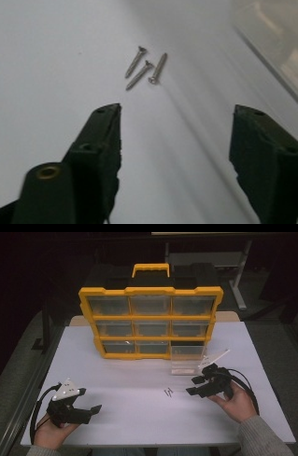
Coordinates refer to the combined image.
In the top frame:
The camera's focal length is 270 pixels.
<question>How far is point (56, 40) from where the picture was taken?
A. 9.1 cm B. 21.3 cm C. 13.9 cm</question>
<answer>B</answer>
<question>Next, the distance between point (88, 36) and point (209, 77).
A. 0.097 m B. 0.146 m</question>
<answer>A</answer>
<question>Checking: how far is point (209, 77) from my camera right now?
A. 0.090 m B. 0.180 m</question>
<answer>B</answer>
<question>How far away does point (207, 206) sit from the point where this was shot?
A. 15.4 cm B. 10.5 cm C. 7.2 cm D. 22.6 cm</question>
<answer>A</answer>
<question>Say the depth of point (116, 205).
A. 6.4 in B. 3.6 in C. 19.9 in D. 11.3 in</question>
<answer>A</answer>
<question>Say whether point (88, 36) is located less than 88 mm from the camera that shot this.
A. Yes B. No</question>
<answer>B</answer>
